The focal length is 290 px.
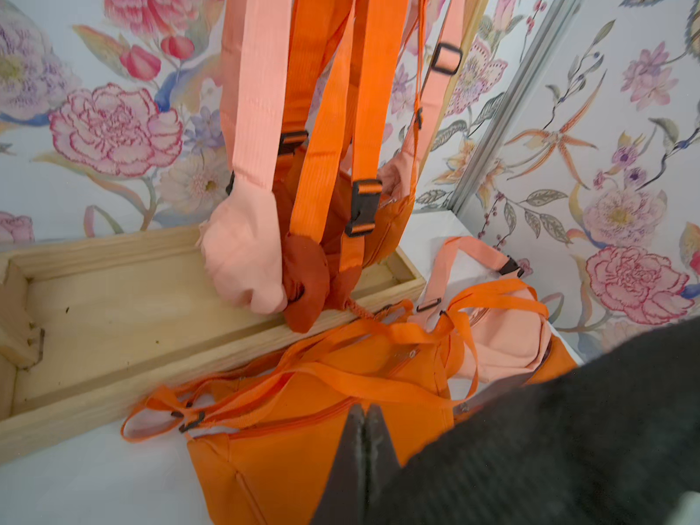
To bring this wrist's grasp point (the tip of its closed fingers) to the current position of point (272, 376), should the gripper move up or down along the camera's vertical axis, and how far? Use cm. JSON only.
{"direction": "down", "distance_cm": 7.0}

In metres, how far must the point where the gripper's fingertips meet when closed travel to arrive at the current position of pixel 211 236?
0.24

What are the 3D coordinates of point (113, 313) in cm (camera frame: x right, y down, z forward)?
(-32.2, 6.5, 42.6)

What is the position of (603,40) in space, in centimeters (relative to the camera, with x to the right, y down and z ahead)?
(47.2, -38.5, 50.9)

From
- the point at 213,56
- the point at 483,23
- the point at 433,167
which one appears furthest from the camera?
the point at 433,167

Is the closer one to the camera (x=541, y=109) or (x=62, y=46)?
(x=62, y=46)

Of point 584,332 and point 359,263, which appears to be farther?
point 584,332

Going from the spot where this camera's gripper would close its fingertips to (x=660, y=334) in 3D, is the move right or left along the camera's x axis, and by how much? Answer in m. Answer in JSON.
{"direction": "right", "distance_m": 0.085}

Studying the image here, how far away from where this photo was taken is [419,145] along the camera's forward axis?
0.42m

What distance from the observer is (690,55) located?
1.366 ft

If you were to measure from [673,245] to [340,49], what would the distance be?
60.9 centimetres

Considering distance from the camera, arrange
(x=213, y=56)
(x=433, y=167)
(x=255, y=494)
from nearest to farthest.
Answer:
(x=255, y=494), (x=213, y=56), (x=433, y=167)

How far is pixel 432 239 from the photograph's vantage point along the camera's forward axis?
0.72 meters

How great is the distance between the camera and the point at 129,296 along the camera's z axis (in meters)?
0.45

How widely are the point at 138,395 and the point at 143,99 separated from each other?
373 mm

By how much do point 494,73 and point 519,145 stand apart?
165 mm

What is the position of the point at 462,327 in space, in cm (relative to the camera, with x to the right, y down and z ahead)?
(15.0, 8.1, 38.4)

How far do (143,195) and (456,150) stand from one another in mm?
676

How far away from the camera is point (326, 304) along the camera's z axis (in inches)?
15.76

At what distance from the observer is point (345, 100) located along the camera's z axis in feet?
0.92

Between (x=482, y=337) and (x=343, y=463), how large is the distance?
0.50m

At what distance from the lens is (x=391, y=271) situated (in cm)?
59.4

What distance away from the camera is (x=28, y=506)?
11.68 inches

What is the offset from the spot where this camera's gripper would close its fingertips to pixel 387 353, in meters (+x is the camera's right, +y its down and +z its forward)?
(0.051, 0.077, 0.340)

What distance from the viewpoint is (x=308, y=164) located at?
28.7cm

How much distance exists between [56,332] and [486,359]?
568 millimetres

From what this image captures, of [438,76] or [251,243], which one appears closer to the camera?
[251,243]
